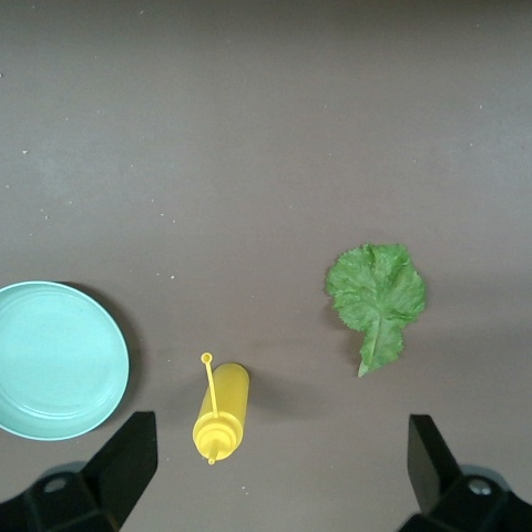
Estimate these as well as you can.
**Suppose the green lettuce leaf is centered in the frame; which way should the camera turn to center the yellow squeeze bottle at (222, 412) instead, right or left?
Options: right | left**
left

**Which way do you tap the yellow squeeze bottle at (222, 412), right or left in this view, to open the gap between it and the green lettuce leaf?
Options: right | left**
left

